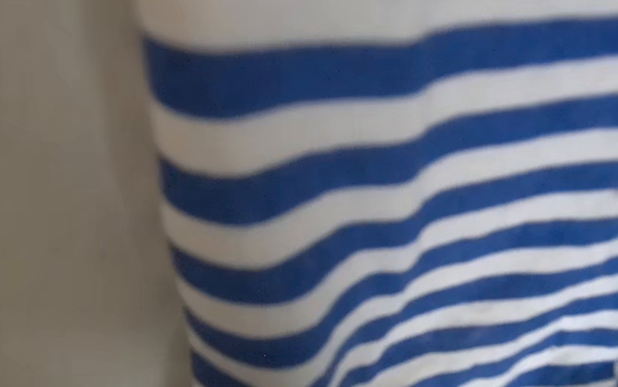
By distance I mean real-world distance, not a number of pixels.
dist the point at (293,353) to the point at (595,183): 48 mm
real distance the point at (7,379) to the point at (401,354): 57 mm
the point at (7,379) camera range: 58 mm
camera depth of the point at (595,183): 72 mm
the point at (301,370) distance from lens: 62 mm
